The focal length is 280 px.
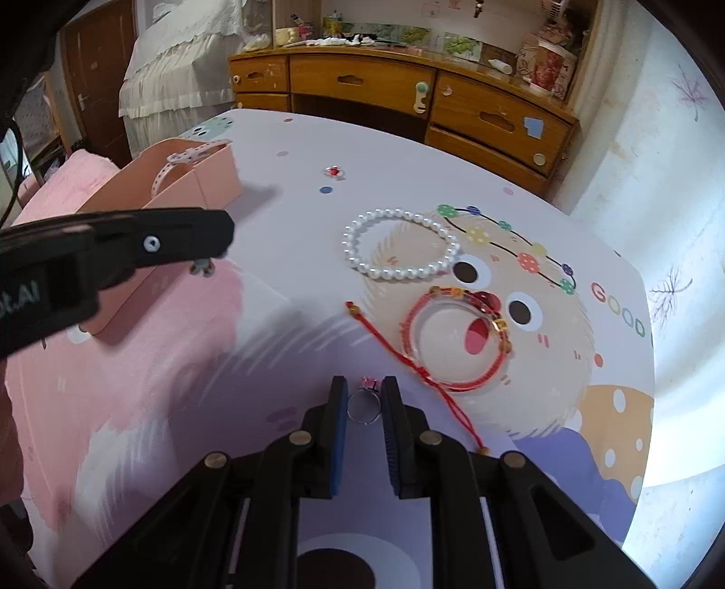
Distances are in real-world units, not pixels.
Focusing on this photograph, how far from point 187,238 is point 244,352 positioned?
0.249 feet

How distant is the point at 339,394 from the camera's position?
0.321 ft

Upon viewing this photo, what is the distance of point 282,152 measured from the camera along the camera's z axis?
0.247m

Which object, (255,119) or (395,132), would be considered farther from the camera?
(395,132)

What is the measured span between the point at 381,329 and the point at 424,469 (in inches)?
3.51

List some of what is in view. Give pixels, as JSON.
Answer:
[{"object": "red cord bracelet", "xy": [456, 340]}, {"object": "thin silver ring", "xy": [363, 406]}]

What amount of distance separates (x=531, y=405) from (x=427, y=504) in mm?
79

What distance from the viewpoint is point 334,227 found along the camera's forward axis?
0.188 meters

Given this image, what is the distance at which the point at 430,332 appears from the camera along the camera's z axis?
149mm

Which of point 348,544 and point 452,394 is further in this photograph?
point 452,394

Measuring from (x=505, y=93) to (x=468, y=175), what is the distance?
0.438 metres

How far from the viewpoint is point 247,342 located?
140 mm

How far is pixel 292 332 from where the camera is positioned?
0.475 ft

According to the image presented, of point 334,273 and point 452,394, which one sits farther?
point 334,273

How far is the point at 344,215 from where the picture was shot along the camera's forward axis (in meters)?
0.195

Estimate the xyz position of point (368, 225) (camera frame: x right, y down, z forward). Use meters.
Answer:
(0.003, -0.061, 0.191)

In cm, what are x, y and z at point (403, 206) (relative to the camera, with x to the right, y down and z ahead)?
(3.1, -8.2, 20.5)

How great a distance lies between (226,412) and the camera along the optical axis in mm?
120
